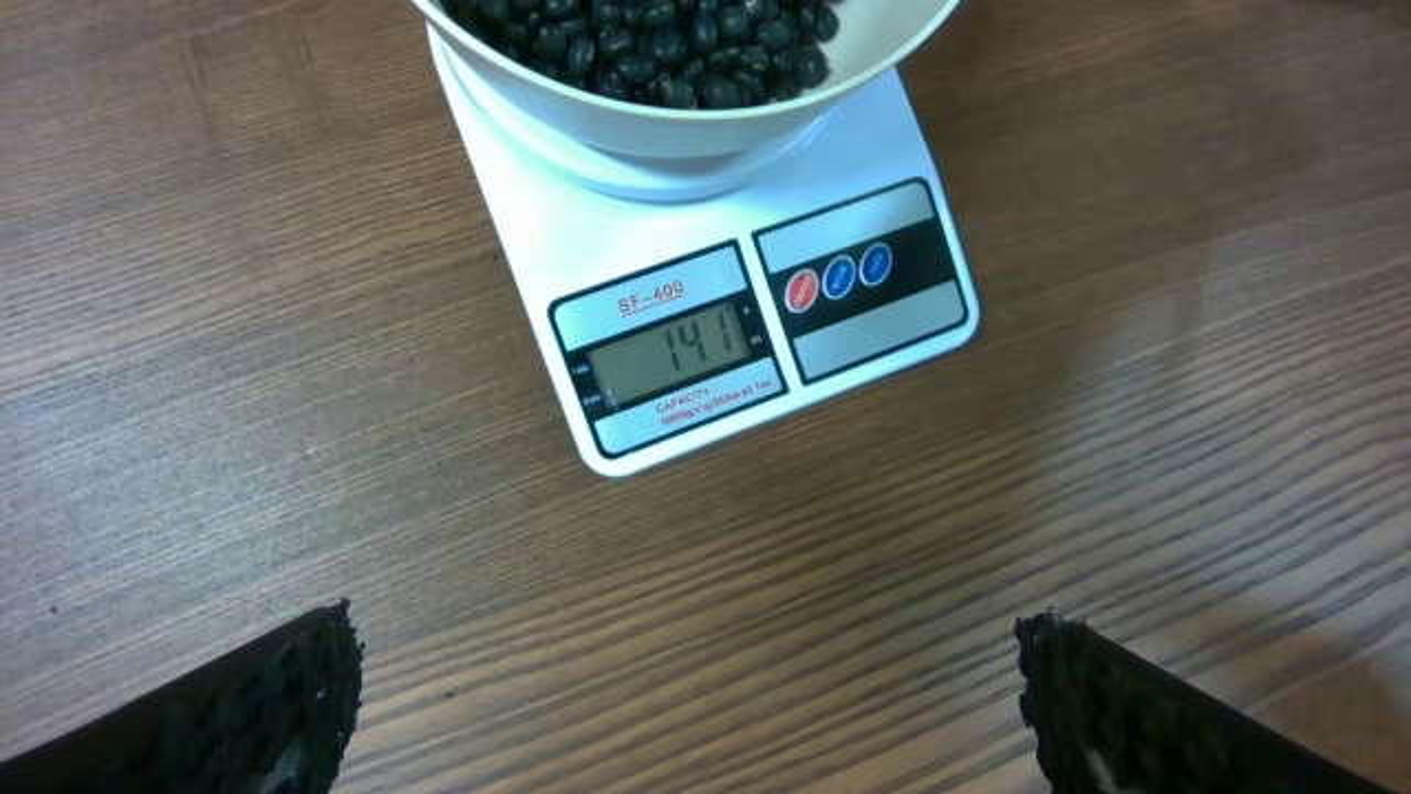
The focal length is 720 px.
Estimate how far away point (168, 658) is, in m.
0.23
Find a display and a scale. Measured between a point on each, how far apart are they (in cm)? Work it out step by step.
Display: pixel (653, 360), depth ~ 23.9 cm
Scale: pixel (741, 279), depth ~ 24.3 cm
Gap in the image plane ~ 4.1 cm
Depth gap = 24.3 - 23.9 = 0.4 cm
Straight-line distance = sqrt(gap in the image plane**2 + depth gap**2) = sqrt(4.1**2 + 0.4**2) = 4.1 cm
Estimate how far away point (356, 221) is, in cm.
24.7
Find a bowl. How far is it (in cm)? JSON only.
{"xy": [640, 131], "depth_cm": 17.4}
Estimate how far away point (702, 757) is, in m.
0.25
